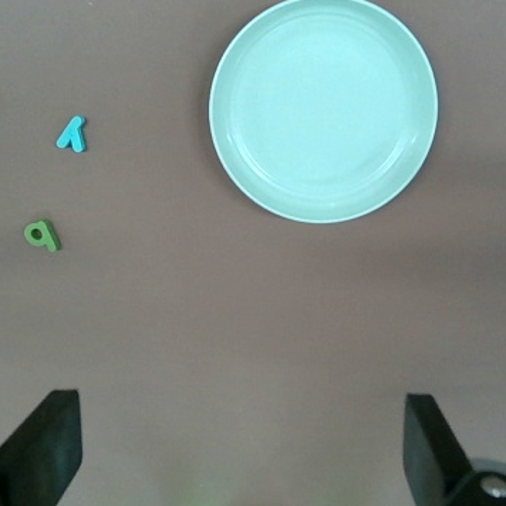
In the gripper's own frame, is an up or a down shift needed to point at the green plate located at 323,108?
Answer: up
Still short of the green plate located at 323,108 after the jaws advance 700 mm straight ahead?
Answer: no
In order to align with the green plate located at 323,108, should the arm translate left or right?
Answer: right
